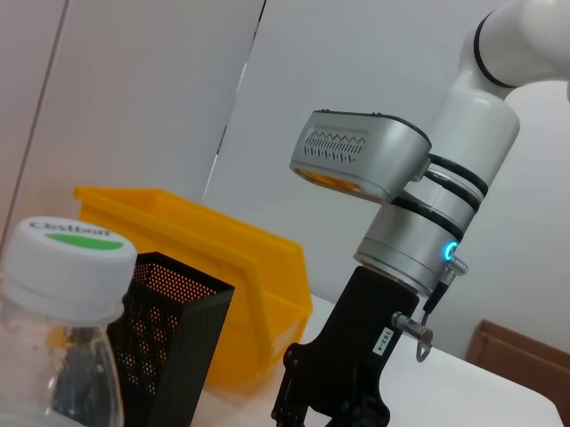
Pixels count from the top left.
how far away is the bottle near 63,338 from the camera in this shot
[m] 0.138m
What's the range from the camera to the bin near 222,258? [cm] 44.0cm
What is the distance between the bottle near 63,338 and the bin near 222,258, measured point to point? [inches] 11.9in
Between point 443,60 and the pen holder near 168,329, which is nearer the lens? the pen holder near 168,329
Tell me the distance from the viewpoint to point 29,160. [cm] 53.9cm
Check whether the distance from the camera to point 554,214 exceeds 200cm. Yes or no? yes
